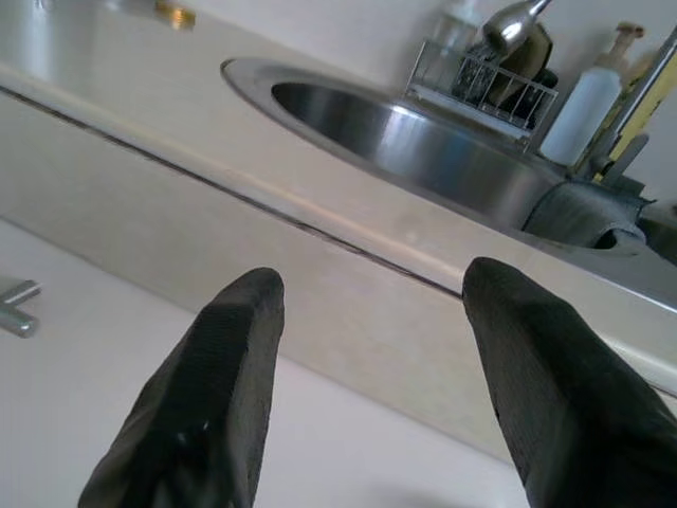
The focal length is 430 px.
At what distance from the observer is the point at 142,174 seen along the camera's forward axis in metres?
0.197

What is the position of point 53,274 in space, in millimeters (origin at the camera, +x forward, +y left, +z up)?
(243, 162, -15)

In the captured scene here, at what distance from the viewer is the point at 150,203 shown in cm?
20.2

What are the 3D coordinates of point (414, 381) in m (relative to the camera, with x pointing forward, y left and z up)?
(0.205, -0.036, -0.064)

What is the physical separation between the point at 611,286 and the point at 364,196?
0.490 ft

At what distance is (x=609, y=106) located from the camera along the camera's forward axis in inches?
23.29

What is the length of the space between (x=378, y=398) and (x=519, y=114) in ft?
1.816

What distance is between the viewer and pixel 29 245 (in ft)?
0.784

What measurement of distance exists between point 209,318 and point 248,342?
0.010 m

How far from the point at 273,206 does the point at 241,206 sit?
1.4 centimetres

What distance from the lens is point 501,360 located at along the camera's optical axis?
84mm

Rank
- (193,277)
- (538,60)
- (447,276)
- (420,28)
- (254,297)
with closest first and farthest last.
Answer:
(254,297), (447,276), (193,277), (538,60), (420,28)

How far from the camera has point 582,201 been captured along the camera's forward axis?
501mm

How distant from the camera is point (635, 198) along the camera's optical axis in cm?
54.7

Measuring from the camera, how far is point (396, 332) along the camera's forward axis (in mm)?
196

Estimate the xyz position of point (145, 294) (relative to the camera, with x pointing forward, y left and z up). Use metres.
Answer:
(0.231, 0.104, -0.025)

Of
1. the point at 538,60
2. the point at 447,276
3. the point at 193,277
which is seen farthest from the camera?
the point at 538,60

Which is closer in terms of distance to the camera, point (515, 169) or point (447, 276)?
point (447, 276)

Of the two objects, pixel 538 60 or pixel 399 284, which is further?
pixel 538 60

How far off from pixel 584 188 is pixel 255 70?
412 mm

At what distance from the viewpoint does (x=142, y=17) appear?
467 millimetres

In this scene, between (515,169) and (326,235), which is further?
(515,169)

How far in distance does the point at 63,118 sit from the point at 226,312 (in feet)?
0.594
